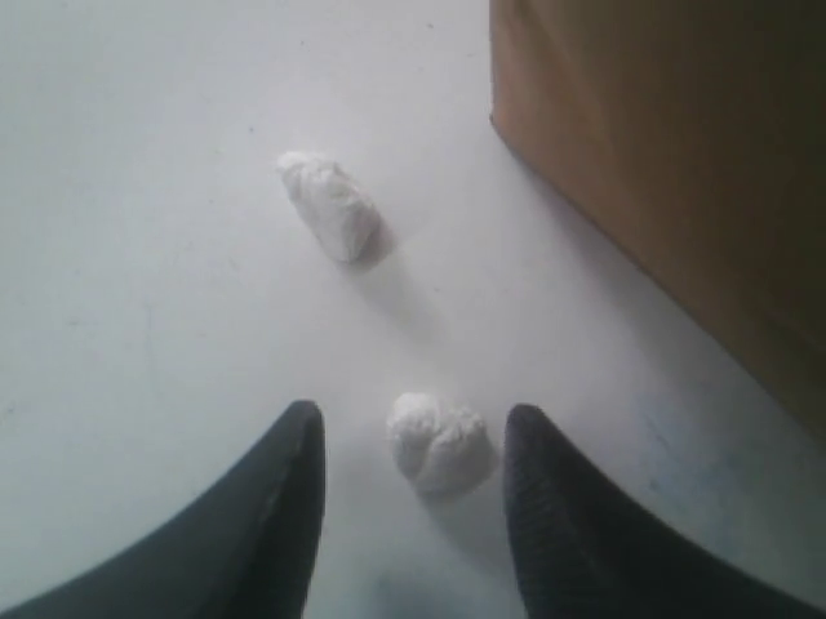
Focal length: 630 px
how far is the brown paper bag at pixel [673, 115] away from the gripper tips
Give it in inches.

About 3.0 in

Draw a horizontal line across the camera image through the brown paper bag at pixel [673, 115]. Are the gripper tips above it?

No

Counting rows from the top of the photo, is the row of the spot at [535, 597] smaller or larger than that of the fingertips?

Larger

